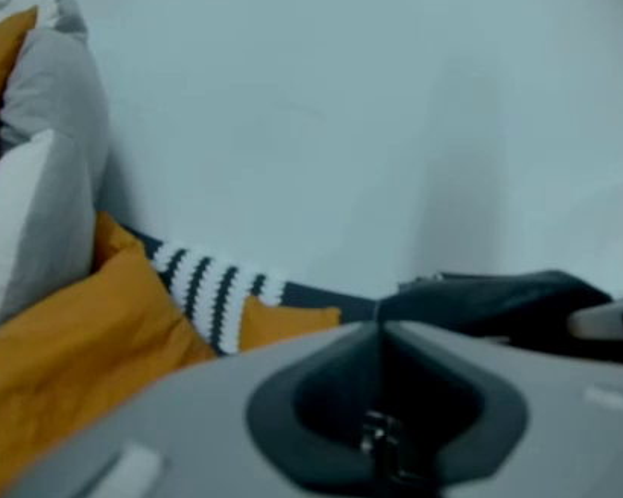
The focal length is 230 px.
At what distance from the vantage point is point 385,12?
1.031 ft

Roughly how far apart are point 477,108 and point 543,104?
229mm

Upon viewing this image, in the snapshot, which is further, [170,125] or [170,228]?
[170,228]

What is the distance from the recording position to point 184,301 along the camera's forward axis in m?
0.488

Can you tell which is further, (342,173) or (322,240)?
(322,240)

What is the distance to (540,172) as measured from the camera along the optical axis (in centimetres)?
37.5

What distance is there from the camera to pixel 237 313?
0.487 metres

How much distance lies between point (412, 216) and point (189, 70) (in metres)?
0.585

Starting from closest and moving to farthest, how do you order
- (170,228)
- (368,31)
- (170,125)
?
(368,31)
(170,125)
(170,228)

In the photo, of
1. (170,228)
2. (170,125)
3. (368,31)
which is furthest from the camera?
(170,228)

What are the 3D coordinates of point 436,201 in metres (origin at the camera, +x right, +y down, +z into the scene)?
(0.268, -0.100, 0.436)

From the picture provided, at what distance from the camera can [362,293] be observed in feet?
1.714

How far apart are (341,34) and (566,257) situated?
35.14 inches

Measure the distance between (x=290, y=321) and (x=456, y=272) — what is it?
1.297 ft

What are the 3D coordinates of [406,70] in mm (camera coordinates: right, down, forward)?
(176, -367, 354)

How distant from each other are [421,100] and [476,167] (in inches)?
7.82

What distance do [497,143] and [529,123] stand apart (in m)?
0.126

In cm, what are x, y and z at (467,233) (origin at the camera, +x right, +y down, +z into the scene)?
(35.9, -2.8, 45.2)

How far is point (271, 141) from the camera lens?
0.436m

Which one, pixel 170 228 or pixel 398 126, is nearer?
pixel 398 126

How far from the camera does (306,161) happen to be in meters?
0.441

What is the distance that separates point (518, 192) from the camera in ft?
1.317

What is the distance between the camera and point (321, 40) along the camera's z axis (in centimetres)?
35.5
